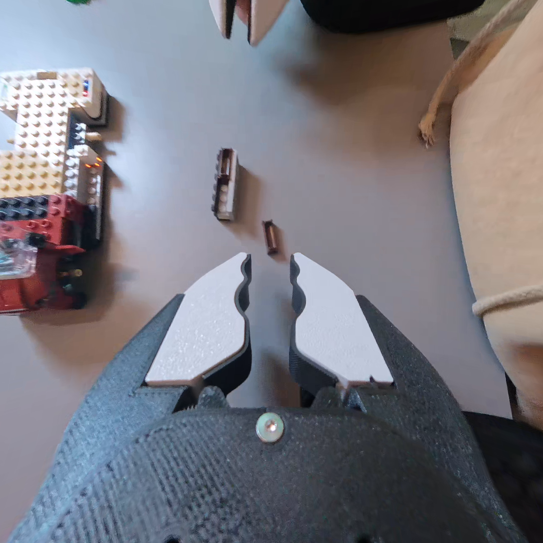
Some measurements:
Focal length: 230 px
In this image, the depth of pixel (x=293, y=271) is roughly 11.8 centimetres.
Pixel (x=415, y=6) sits 20.0 centimetres from the camera.
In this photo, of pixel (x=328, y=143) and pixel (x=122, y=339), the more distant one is pixel (x=328, y=143).
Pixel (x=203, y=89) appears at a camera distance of 19.3 centimetres.
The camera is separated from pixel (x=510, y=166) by 13.9 centimetres.
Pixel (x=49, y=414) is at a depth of 14.4 centimetres.
